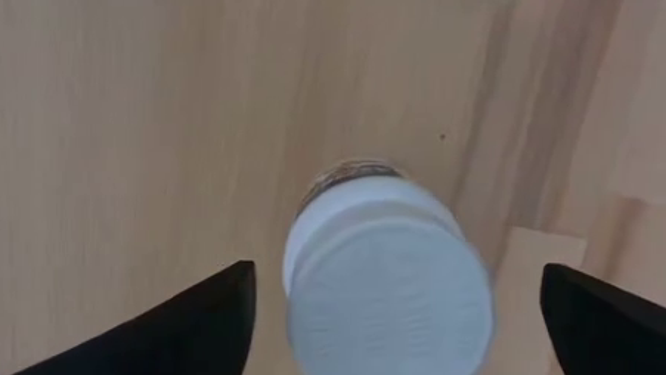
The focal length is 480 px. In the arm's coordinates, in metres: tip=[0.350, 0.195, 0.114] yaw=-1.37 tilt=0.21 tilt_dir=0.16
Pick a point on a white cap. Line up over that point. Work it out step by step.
White cap: at (386, 281)
Spot straight below the gripper: (409, 288)
Offset right in the image: about -0.007 m
Offset up in the image: about 0.006 m
Image right, in the arm's axes = (cos(yaw), sin(yaw)) = (cos(-1.37), sin(-1.37)) = (0.199, -0.980)
Image up, in the arm's axes = (-sin(yaw), cos(yaw)) = (0.980, 0.199)
Move = offset right * image right + offset up * image up = -0.007 * (0.199, -0.980) + 0.006 * (0.980, 0.199) = (0.004, 0.008) m
New position = tip + move = (0.350, 0.195) + (0.004, 0.008) = (0.354, 0.203) m
Length of the move = sqrt(0.004^2 + 0.008^2) = 0.009 m
Lined up before the move (within 0.02 m)? 0.009 < 0.02, so yes
